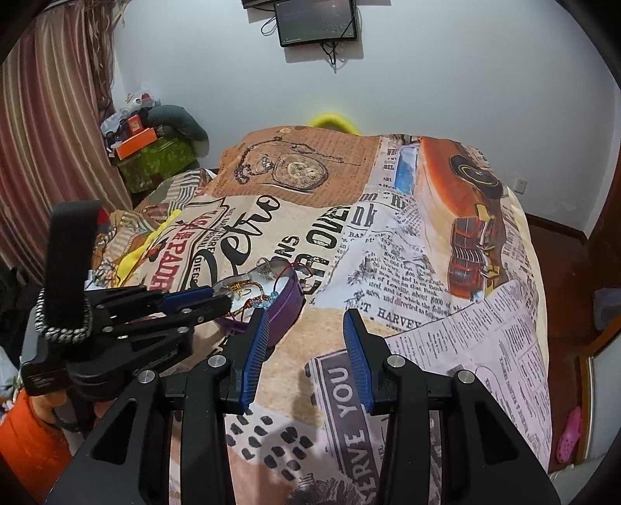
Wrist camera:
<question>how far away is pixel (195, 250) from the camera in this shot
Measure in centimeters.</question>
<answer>33.0 cm.</answer>
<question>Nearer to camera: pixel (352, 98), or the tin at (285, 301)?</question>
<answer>The tin at (285, 301), it seems.</answer>
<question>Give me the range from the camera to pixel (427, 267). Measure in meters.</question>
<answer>Pixel (427, 267) sits about 0.281 m away.</answer>
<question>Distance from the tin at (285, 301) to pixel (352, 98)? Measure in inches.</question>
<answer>Somewhere around 49.1 in.</answer>
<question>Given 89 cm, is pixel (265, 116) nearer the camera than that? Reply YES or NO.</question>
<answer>NO</answer>
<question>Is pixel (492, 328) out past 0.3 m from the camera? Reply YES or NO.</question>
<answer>NO</answer>
